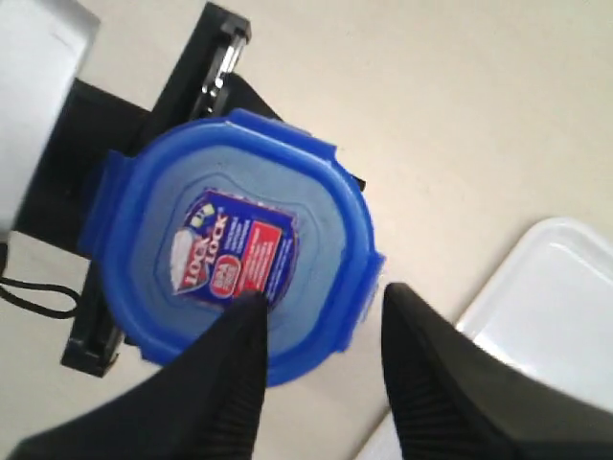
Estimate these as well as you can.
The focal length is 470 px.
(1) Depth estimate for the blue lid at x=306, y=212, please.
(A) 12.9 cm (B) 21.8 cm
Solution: A
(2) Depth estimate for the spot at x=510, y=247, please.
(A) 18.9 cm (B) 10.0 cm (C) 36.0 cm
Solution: C
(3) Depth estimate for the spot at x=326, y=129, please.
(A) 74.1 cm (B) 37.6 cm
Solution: B
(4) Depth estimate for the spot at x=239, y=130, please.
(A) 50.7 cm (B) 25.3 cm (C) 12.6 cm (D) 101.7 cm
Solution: C
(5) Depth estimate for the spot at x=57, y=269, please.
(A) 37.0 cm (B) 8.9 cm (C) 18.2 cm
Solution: A
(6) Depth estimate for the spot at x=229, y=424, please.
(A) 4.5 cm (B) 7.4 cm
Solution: B
